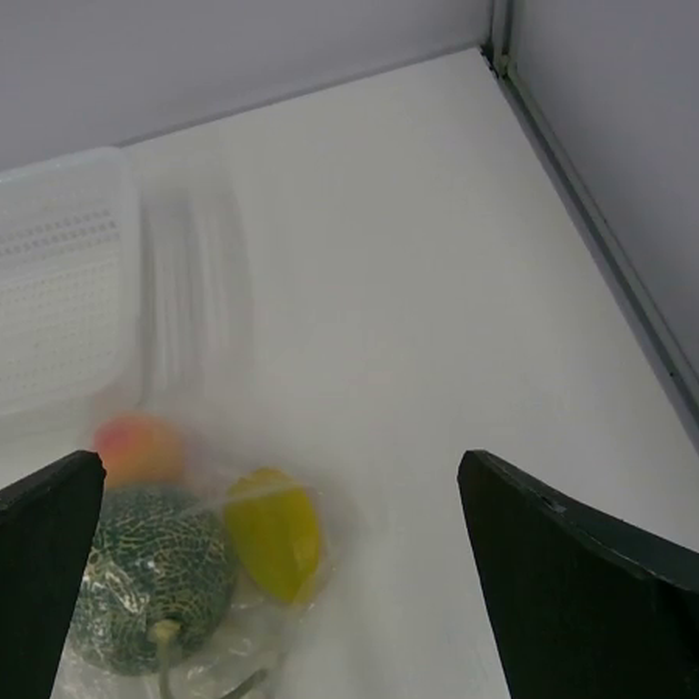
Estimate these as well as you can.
Sideways distance, fingertips to the mottled green melon, in cm?
7.4 cm left
